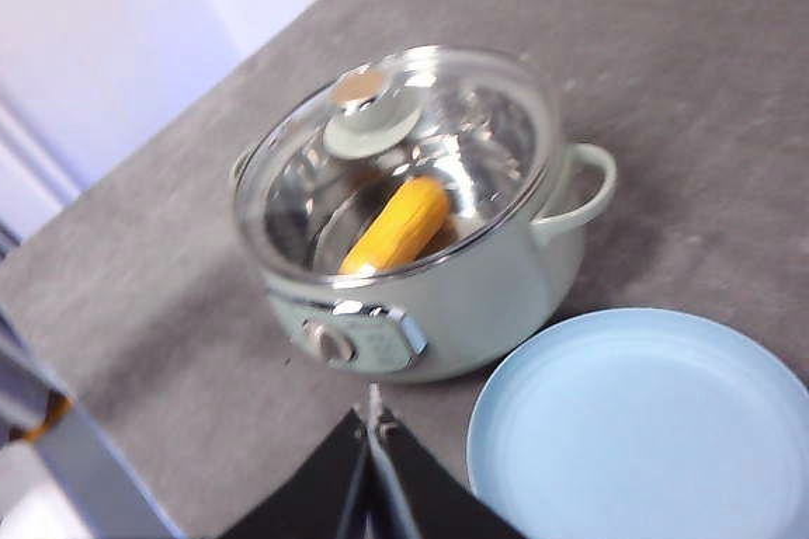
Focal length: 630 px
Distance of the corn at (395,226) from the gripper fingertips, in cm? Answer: Approximately 34.4 centimeters.
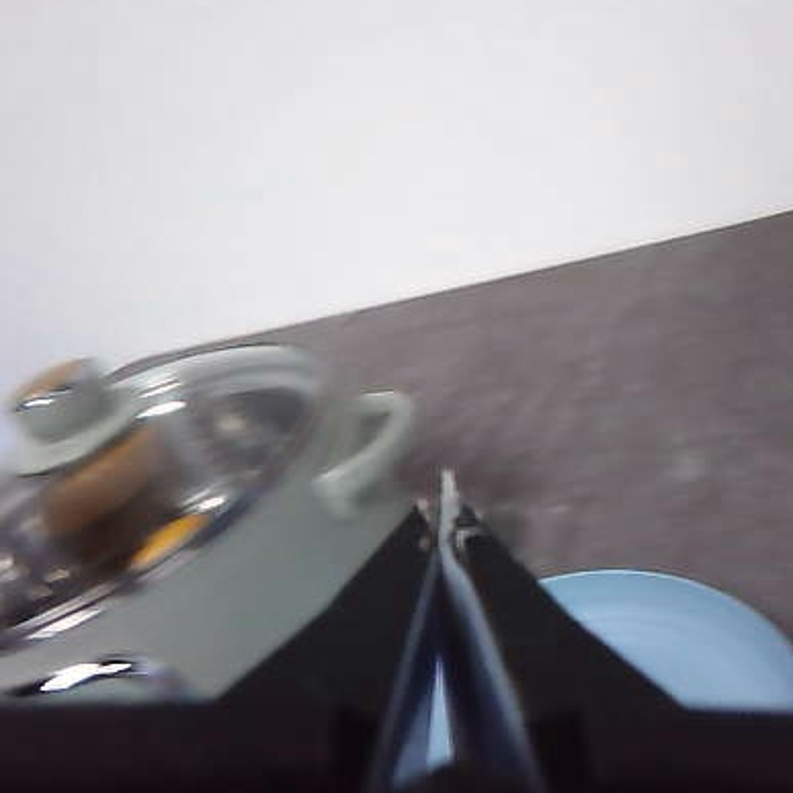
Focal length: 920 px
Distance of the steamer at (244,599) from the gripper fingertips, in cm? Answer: Approximately 26.1 centimeters.
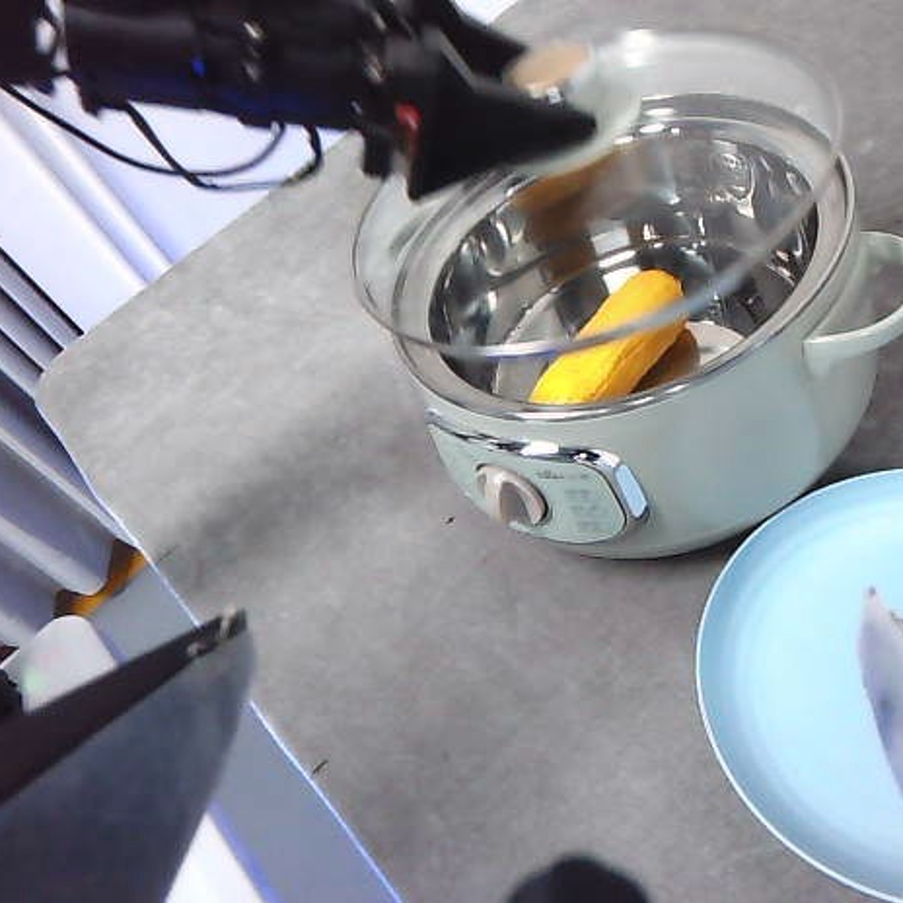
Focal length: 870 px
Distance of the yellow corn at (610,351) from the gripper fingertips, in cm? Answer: Approximately 33.7 centimeters.
